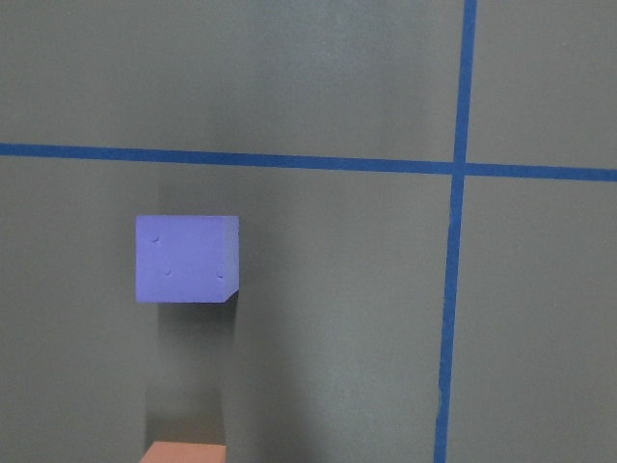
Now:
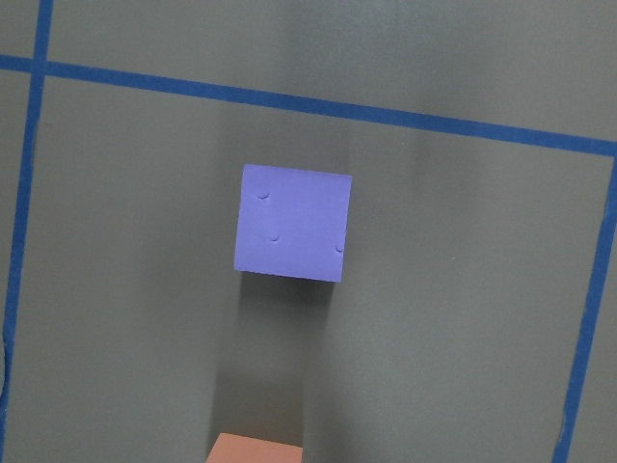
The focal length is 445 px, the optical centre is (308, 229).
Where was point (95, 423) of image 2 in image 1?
[46, 448]
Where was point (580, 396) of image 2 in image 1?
[451, 374]
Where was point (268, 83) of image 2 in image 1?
[163, 143]
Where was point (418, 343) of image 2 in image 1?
[313, 345]
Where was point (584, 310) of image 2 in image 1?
[444, 301]
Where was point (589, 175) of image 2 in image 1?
[432, 190]
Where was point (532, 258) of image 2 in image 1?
[396, 263]
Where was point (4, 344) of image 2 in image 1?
out of view
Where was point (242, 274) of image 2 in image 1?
[159, 304]
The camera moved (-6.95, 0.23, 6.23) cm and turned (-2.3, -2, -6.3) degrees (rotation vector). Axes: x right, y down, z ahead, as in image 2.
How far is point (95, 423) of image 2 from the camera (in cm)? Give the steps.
Match in image 1: (46, 448)
Lens distortion: small
Without the rotation = (46, 448) rotated by (2.3, 2, 6.3) degrees = (50, 394)
Shift in x = 50 - 95 = -45 px
Pixels from centre = 50 - 308 = -258 px
Depth = (focal length * move right - pixels from centre * move ahead) / shift = (445 * (-6.95) - (-258) * 6.23) / (-45) = (-3092.75 - (-1607.34)) / (-45) = -1485.41 / (-45) = 33.0 cm
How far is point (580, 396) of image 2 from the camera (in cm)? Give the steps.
Match in image 1: (451, 374)
Lens distortion: small
Without the rotation = (451, 374) rotated by (2.3, 2, 6.3) degrees = (450, 372)
Shift in x = 450 - 580 = -130 px
Pixels from centre = 450 - 308 = 142 px
Depth = (focal length * move right - pixels from centre * move ahead) / shift = (445 * (-6.95) - 142 * 6.23) / (-130) = (-3092.75 - 884.66) / (-130) = -3977.41 / (-130) = 30.6 cm
